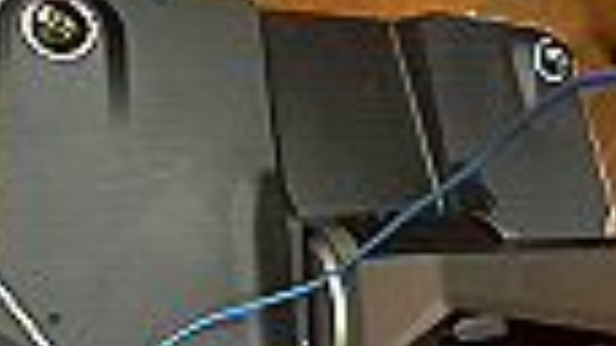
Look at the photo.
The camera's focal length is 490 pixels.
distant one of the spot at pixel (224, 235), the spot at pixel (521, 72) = The spot at pixel (521, 72)
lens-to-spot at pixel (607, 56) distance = 1060 millimetres
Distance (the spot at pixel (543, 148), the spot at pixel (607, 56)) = 663 millimetres
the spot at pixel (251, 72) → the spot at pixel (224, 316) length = 214 millimetres
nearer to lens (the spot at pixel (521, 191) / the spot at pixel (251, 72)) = The spot at pixel (251, 72)
